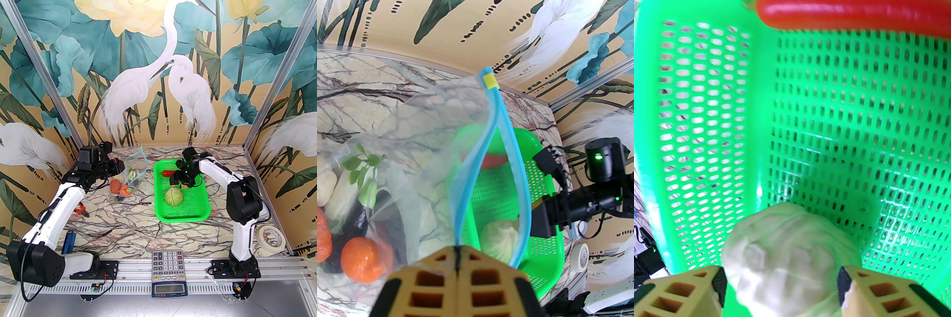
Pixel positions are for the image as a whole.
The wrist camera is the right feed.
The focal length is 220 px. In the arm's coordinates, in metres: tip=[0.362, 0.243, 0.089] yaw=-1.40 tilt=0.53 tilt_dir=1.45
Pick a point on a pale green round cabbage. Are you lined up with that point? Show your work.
Pale green round cabbage: at (790, 244)
Spot straight below the gripper: (841, 185)
Offset right in the picture ≈ -0.010 m
Offset up in the picture ≈ -0.011 m
Picture right, in the arm's axes = (cos(yaw), sin(yaw)) = (cos(-1.40), sin(-1.40)) = (0.170, -0.985)
Picture up, in the arm's axes = (-sin(yaw), cos(yaw)) = (0.985, 0.170)
Move = offset right × picture right + offset up × picture up = -0.010 × (0.170, -0.985) + (-0.011) × (0.985, 0.170) = (-0.013, 0.008) m
Target = tip + move = (0.362, 0.243) + (-0.013, 0.008) = (0.349, 0.251) m
Distance to move = √((-0.013)² + 0.008²) = 0.015 m
Lined up (within 0.02 m)? 0.015 < 0.02, so yes
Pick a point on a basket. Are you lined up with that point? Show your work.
Basket: at (890, 145)
Spot straight below the gripper: (841, 185)
Offset right in the picture ≈ 0.030 m
Offset up in the picture ≈ 0.034 m
Picture right, in the arm's axes = (cos(yaw), sin(yaw)) = (cos(-1.40), sin(-1.40)) = (0.170, -0.985)
Picture up, in the arm's axes = (-sin(yaw), cos(yaw)) = (0.985, 0.170)
Move = offset right × picture right + offset up × picture up = 0.030 × (0.170, -0.985) + 0.034 × (0.985, 0.170) = (0.039, -0.024) m
Target = tip + move = (0.362, 0.243) + (0.039, -0.024) = (0.401, 0.219) m
Distance to move = √(0.039² + (-0.024)²) = 0.046 m
Lined up (within 0.02 m)? 0.046 ≥ 0.02, so no
